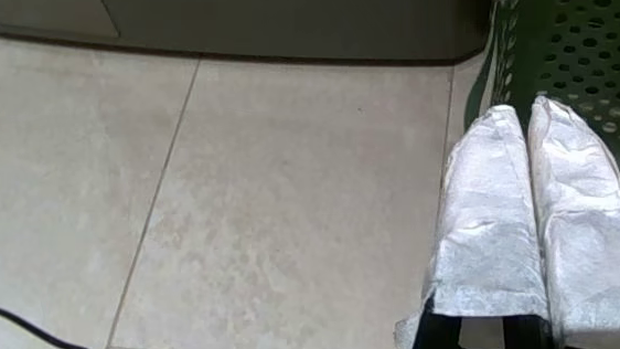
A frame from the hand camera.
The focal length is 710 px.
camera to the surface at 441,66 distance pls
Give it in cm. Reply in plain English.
The z-distance from the camera to the surface at 441,66 is 98.1 cm.
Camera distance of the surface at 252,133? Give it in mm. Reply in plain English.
Seen from the camera, the surface at 252,133 lies at a depth of 965 mm.
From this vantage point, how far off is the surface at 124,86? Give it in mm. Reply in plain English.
Looking through the camera, the surface at 124,86 is about 1024 mm away.
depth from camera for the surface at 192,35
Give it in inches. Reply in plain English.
From the lens, the surface at 192,35 is about 38.6 in away.
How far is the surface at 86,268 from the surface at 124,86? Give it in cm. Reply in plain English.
The Euclidean distance from the surface at 86,268 to the surface at 124,86 measures 25.8 cm.
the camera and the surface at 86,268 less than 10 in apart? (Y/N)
N
